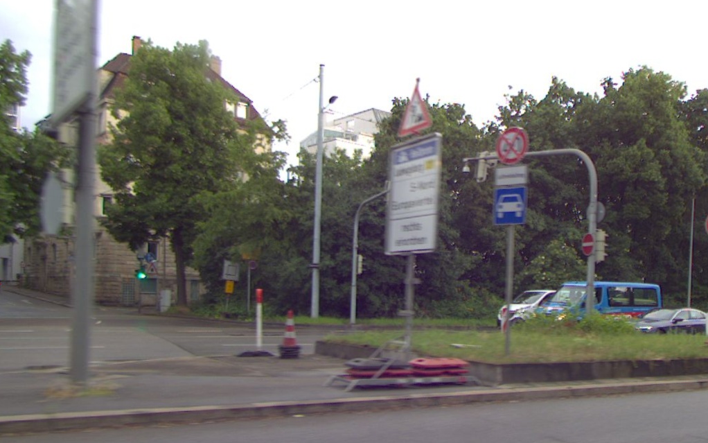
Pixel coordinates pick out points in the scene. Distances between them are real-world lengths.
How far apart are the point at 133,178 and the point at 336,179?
57.6 ft

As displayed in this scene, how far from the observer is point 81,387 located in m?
8.46

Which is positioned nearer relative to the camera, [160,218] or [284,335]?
[284,335]

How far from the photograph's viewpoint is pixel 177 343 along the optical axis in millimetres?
17701

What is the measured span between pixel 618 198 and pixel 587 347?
33.3 meters

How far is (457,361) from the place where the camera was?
1011cm

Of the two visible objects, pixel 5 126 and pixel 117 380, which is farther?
pixel 5 126

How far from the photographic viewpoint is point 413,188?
32.8 feet

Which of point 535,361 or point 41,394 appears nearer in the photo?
point 41,394

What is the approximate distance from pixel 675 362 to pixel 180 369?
8.95 metres

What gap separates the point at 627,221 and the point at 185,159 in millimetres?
30993

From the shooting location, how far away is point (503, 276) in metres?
39.2

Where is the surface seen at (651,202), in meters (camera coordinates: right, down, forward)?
(18.51, -1.17, 41.40)

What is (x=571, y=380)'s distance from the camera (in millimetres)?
10559

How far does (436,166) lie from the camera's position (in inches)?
380

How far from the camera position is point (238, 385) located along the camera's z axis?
9.06 m

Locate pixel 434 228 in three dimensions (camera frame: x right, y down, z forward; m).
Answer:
(1.13, 0.10, 9.52)

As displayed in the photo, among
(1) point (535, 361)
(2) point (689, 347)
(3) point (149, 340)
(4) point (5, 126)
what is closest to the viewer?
(1) point (535, 361)

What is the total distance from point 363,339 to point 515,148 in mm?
5057

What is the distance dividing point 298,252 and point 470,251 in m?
10.6

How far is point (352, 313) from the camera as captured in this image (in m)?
32.7

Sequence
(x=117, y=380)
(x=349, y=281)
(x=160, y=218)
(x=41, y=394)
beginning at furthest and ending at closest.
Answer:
(x=160, y=218)
(x=349, y=281)
(x=117, y=380)
(x=41, y=394)

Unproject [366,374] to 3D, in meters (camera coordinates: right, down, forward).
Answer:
(0.17, 2.04, 9.34)
